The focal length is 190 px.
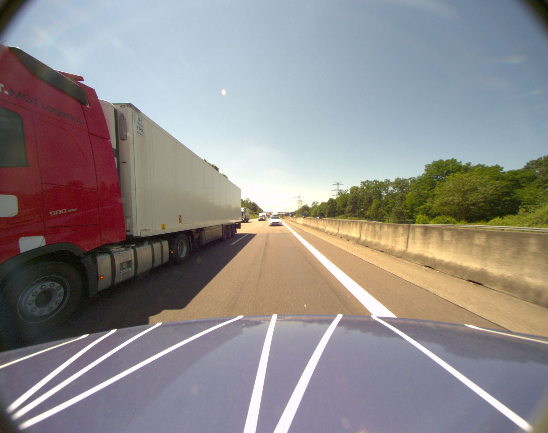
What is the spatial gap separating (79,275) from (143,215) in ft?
5.79

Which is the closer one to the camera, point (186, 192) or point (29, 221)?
point (29, 221)

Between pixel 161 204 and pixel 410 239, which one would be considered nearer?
pixel 161 204

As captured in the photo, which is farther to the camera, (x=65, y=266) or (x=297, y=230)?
(x=297, y=230)

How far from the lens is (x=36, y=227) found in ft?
8.34

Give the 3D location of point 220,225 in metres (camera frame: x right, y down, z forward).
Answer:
(-3.03, 0.40, 10.78)

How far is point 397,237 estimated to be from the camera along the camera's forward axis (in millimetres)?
6991

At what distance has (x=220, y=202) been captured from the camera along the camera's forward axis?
1085 centimetres

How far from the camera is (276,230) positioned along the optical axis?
1999cm

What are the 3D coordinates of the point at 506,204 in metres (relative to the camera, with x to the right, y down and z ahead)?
(70.11, -4.21, 58.19)

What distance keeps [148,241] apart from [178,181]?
2348 mm

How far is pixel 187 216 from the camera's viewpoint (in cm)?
673

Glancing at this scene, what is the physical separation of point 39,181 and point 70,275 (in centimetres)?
143

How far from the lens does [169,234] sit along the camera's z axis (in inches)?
218

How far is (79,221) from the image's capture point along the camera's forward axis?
123 inches

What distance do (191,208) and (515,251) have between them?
27.3 ft

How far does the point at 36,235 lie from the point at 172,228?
320 cm

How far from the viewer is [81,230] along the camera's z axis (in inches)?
123

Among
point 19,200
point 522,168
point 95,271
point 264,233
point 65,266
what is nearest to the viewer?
point 19,200

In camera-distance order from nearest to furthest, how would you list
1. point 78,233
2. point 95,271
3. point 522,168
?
point 78,233 → point 95,271 → point 522,168

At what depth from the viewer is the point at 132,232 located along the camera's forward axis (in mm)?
4294

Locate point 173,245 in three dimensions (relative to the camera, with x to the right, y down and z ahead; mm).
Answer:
(-3118, 817, 5934)

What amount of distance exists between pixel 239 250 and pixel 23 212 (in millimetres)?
7217
